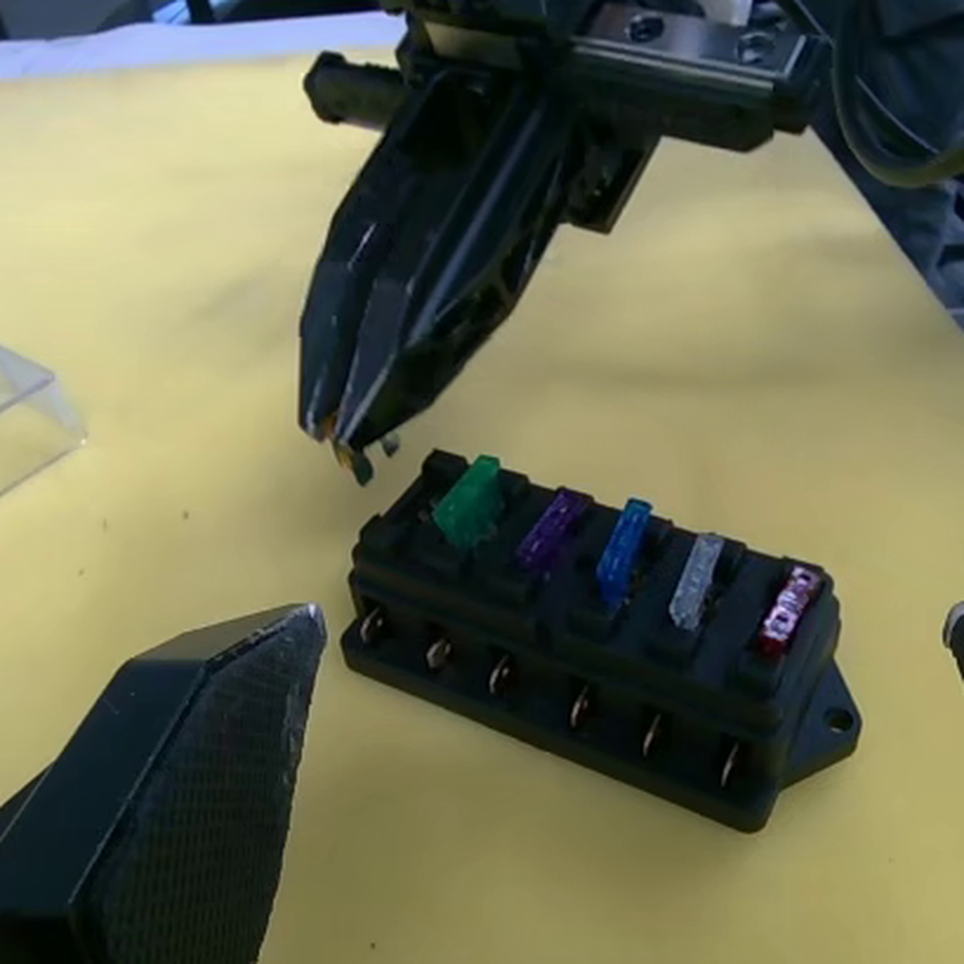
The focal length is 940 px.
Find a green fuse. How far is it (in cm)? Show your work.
Pixel: (467, 510)
Opposite edges: (446, 539), (496, 480)
Apparent size = sqrt((496 - 446)^2 + (539 - 480)^2) = 77 px
Actual size ≈ 1.5 cm
Depth = focal length * actual size / apparent size = 940 * 1.5 / 77 = 18.3 cm
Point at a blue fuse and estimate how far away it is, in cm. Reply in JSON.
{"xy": [613, 569], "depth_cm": 16.5}
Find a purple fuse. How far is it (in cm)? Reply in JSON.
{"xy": [545, 538], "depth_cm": 17.2}
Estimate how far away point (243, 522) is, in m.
0.231
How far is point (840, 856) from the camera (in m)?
0.163
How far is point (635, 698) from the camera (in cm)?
16.3
